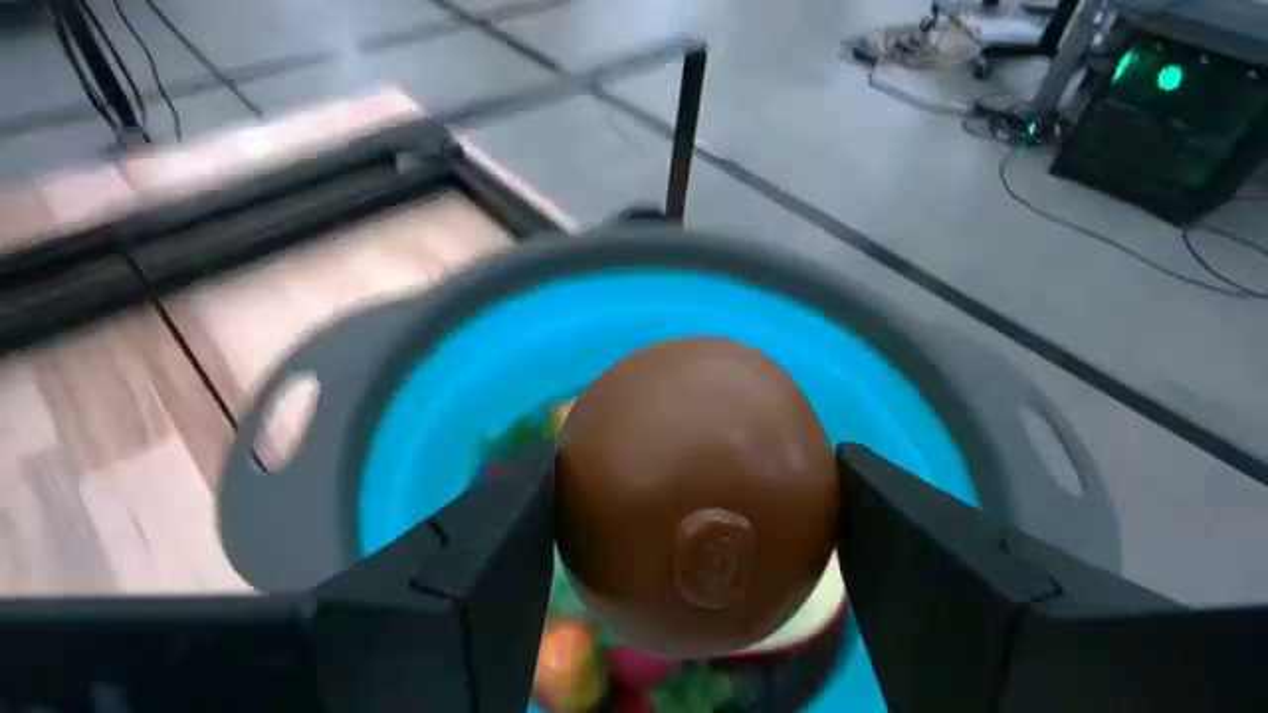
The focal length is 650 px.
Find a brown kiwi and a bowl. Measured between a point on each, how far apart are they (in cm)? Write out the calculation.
Brown kiwi: at (692, 494), depth ≈ 8.9 cm
Bowl: at (397, 428), depth ≈ 19.9 cm
Difference across the image ≈ 8.2 cm
Depth difference = 19.9 − 8.9 = 11.0 cm
Distance = √(difference across the image² + depth difference²) = √(8.2² + 11.0²) = 13.7 cm
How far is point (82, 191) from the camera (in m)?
0.450
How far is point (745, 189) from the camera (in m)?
2.073
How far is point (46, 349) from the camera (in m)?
0.353
